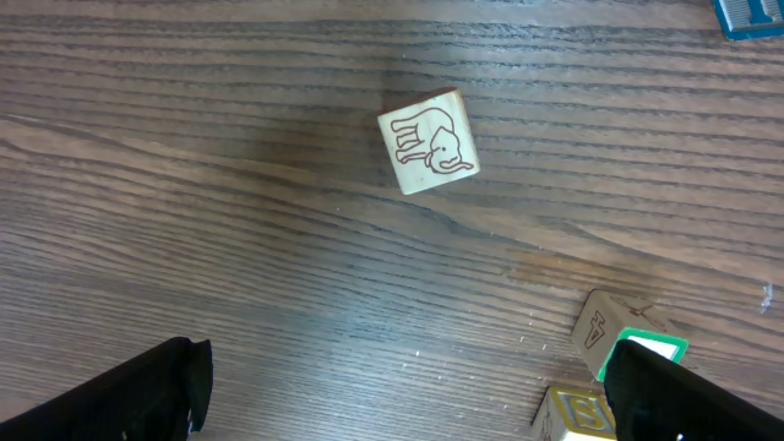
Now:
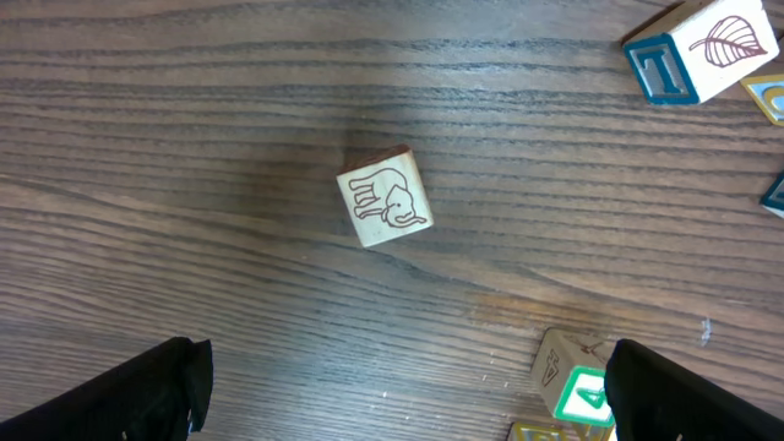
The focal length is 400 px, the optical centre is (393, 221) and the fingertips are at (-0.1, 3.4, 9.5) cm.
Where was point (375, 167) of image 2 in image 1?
[420, 106]
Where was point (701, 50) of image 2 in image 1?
out of view
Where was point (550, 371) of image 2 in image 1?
[595, 333]
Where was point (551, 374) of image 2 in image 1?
[596, 336]
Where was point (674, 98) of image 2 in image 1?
[762, 30]
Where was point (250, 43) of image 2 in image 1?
out of view
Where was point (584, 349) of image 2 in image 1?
[633, 312]
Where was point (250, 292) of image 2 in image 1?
[282, 244]
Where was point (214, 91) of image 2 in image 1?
[245, 27]
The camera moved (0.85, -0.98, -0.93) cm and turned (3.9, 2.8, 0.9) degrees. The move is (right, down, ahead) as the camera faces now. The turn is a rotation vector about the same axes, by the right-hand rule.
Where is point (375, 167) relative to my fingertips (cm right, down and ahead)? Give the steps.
Same point in image 1: (420, 106)
Lens distortion: small
With the camera's turn undone = (420, 106) rotated by (-3.9, -2.8, -0.9) degrees = (399, 135)
Disparity in y = 135 - 167 = -32 px
Pixels from centre = 135 - 221 = -86 px
Depth = (focal length * move down - pixels from centre * move ahead) / disparity = (400 * (-0.98) - (-86) * (-0.93)) / (-32) = (-392 - 79.98) / (-32) = -471.98 / (-32) = 14.7 cm
Right of the camera = (x - centre x) * depth / focal length = (375 - 393) * 14.7 / 400 = -0.7 cm
Down from the camera = (y - centre y) * depth / focal length = (167 - 221) * 14.7 / 400 = -2.0 cm
From the fingertips = (right, down, depth) - fingertips = (-0.7, -2.0, 14.7) - (-0.1, 3.4, 9.5) = (-0.6, -5.4, 5.2) cm
Between the fingers? no
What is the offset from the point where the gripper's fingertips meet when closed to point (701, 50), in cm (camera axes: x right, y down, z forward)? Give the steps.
Same point in image 1: out of view, so can't triangulate
Estimated depth: about 13.8 cm
Right of the camera: about 10.8 cm
Down from the camera: about -6.0 cm
From the fingertips = (right, down, depth) - fingertips = (10.8, -6.0, 13.8) - (-0.1, 3.4, 9.5) = (10.9, -9.4, 4.3) cm
Between the fingers? no
